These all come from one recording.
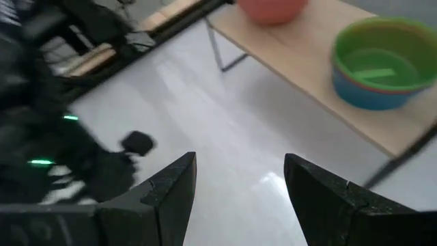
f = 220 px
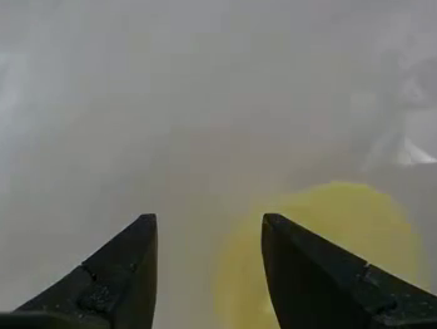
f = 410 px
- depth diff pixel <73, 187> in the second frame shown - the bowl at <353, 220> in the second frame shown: -0.081 m.
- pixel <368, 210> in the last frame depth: 0.296 m.
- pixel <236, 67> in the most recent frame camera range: 0.259 m.
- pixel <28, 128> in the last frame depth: 0.199 m.
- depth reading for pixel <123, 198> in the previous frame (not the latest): 0.063 m.
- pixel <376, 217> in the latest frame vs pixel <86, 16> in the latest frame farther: Pixel <376, 217> in the latest frame.
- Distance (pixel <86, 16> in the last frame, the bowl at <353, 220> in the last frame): 0.216 m.
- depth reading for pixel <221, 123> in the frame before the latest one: 0.516 m.
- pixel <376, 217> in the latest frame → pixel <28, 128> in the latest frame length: 0.237 m.
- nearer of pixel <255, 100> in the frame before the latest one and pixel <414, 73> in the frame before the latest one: Pixel <414, 73> in the frame before the latest one.
